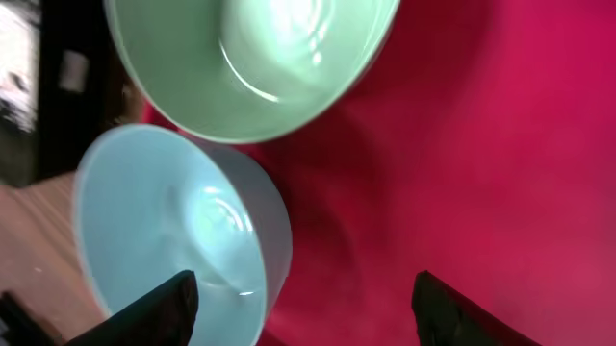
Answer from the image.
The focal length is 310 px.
Query: Would you say the light blue bowl at pixel column 165, row 231 is left or right of the gripper?
Result: It's left for the light blue bowl at pixel column 165, row 231.
Query: 0.1 m forward along the gripper axis — would that still leave it short of the light blue bowl at pixel column 165, row 231?
Result: No
